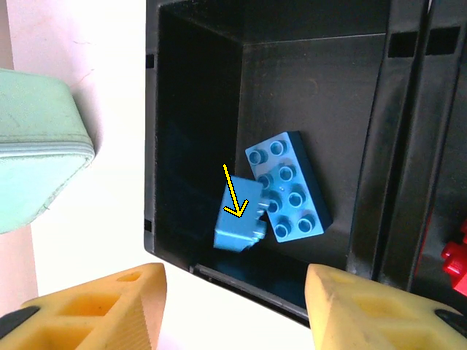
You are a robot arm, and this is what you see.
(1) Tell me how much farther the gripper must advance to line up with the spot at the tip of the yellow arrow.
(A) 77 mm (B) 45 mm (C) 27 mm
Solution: A
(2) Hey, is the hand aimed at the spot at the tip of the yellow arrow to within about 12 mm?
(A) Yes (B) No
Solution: B
